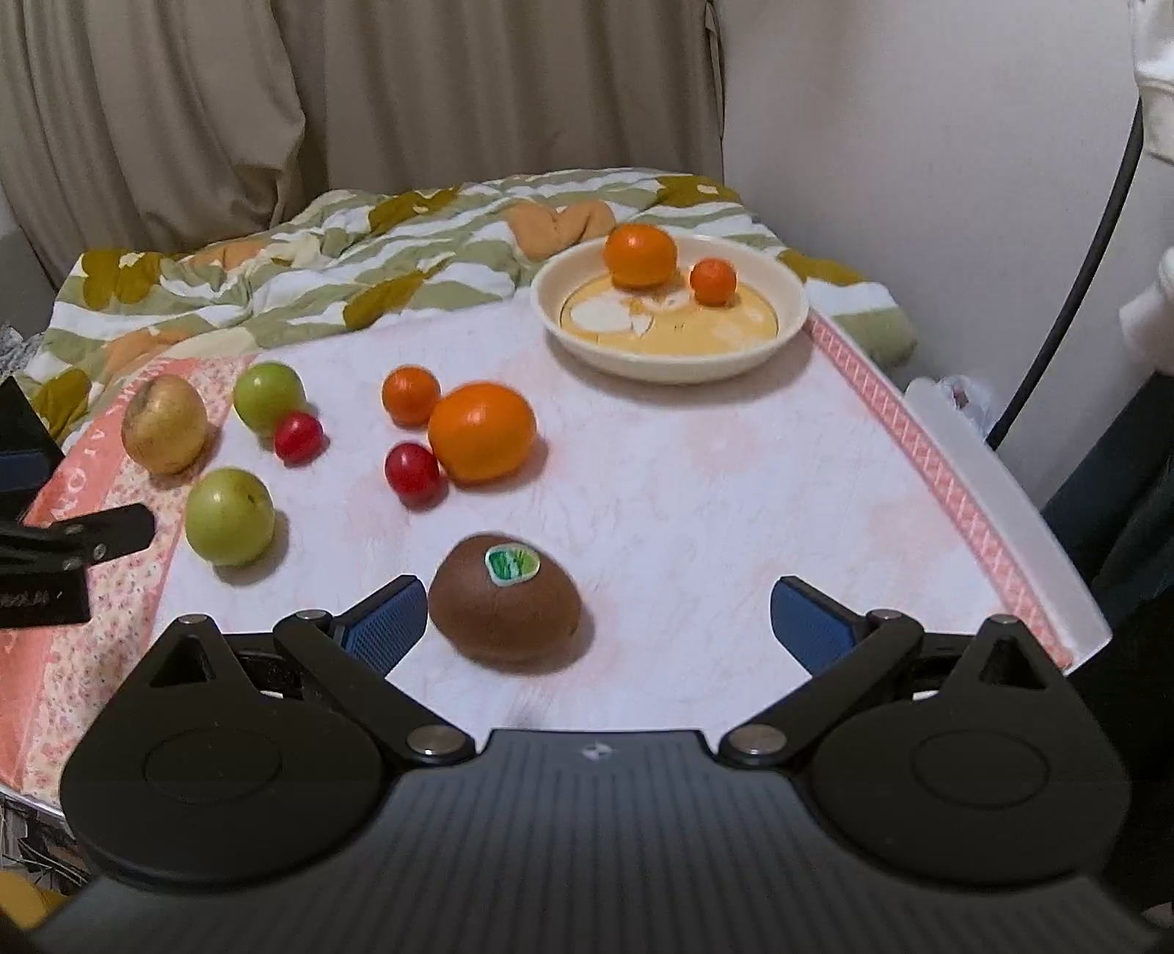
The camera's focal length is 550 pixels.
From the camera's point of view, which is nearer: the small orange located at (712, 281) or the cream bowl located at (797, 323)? The cream bowl.
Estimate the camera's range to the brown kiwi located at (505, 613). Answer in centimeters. It's 20.2 cm away.
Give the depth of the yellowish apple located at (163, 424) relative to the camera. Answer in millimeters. Estimated at 283 mm.
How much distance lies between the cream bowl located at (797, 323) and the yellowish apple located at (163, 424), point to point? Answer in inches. About 16.8 in apart.
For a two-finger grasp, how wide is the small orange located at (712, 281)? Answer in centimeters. Approximately 3.7 cm.
